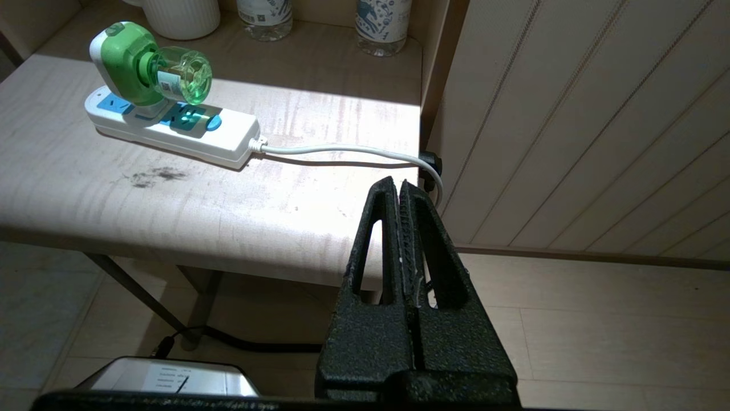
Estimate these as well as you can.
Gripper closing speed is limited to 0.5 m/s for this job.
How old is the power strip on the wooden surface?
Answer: I can't tell its age from the photo.
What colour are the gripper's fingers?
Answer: The gripper's fingers are black.
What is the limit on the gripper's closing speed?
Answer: The closing speed is limited to 0.5 m/s.
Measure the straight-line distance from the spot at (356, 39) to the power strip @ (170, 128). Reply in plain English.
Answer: Approximately 281 mm.
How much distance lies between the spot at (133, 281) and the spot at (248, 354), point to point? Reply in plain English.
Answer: They're about 424 mm apart.
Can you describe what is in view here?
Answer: A black two-fingered gripper reaches toward a pale wooden surface holding a power strip with a plug-in device in it. Bottles and a ribbed container stand toward the back, and a panelled wall is on the right. Below the surface there is a tiled or planked floor with a pale device and a black cable.
